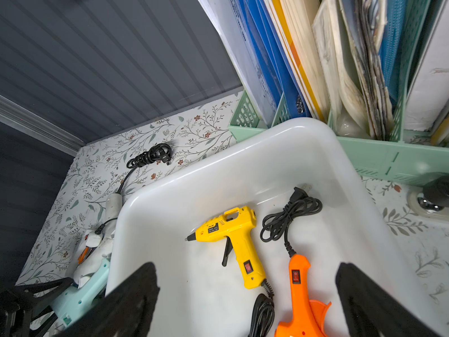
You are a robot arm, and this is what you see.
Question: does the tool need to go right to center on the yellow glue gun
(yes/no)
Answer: No

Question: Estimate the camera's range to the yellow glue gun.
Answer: 0.307 m

